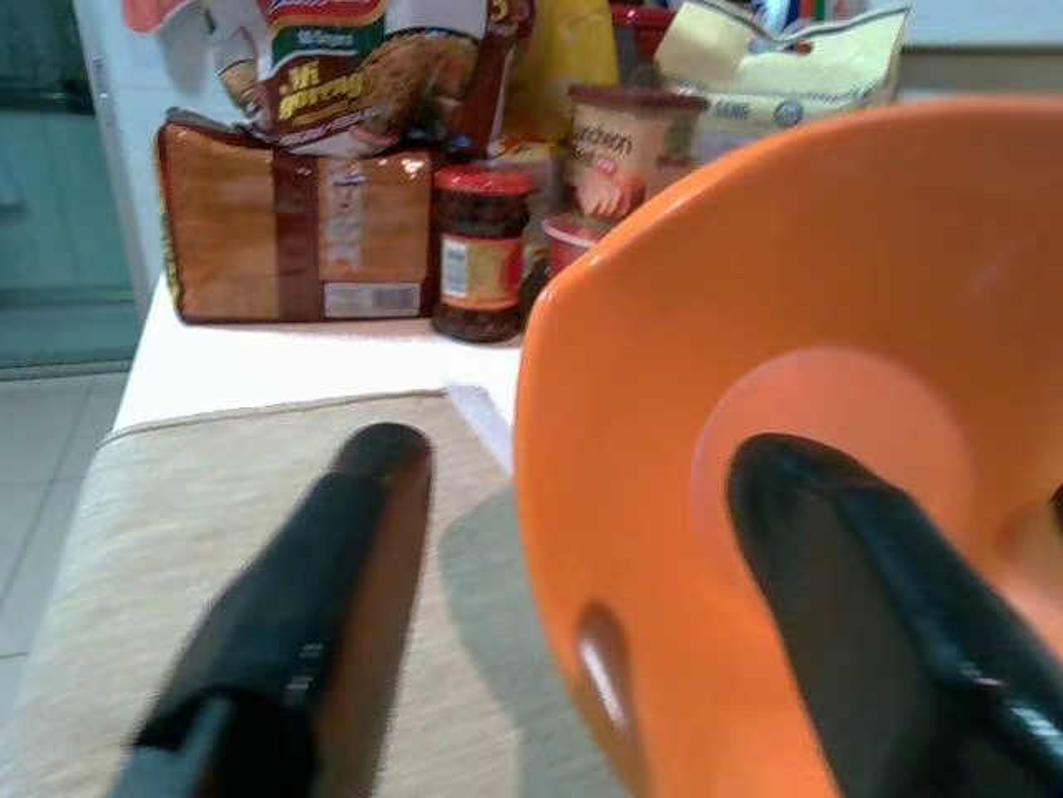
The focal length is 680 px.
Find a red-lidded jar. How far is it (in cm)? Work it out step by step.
Position in the image: (482, 200)
Edge pixels: (441, 253), (523, 254)
Size in the image = √((523 - 441)² + (254 - 253)²) = 82 px
True size ≈ 5.3 cm
Depth = focal length × true size / size in the image = 680 × 5.3 / 82 = 44.0 cm
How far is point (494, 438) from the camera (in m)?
0.346
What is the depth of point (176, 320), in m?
0.454
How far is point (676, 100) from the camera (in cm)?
38.3
